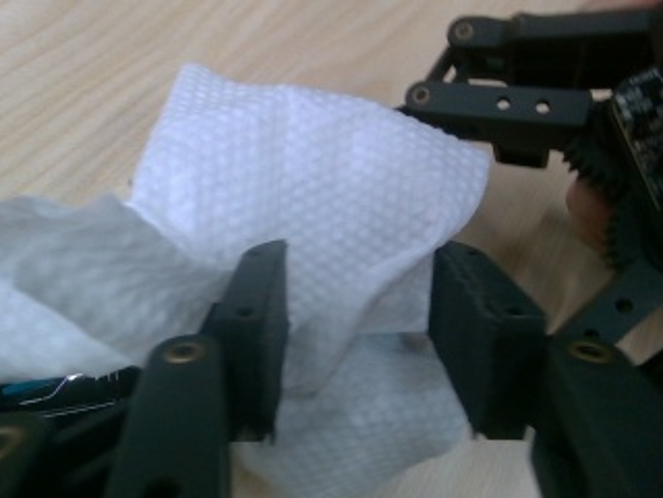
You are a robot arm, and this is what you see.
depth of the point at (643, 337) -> Around 19.4 cm
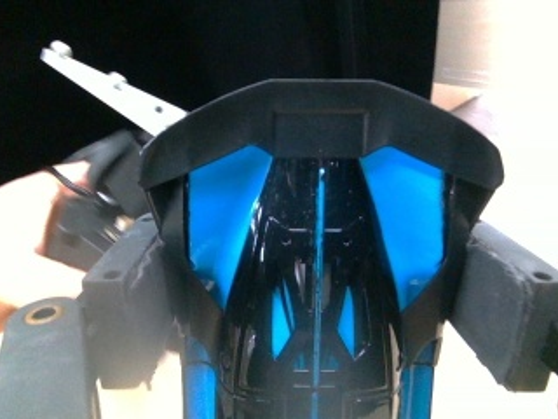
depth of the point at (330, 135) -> Around 6.5 cm
